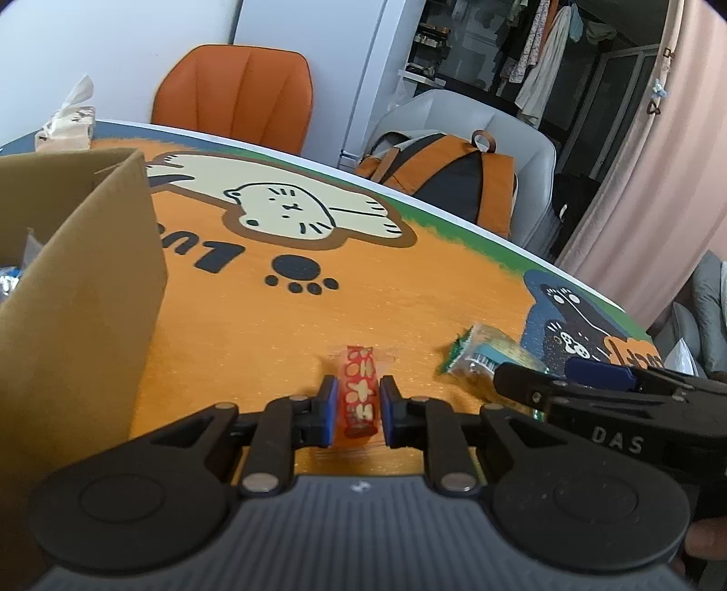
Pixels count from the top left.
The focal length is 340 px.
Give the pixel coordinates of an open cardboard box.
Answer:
x=77, y=291
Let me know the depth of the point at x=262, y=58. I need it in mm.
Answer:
784
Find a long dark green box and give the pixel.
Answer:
not in the image
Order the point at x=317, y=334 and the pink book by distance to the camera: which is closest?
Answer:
not in this picture
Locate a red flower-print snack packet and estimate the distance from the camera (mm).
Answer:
x=360, y=394, 141 millimeters
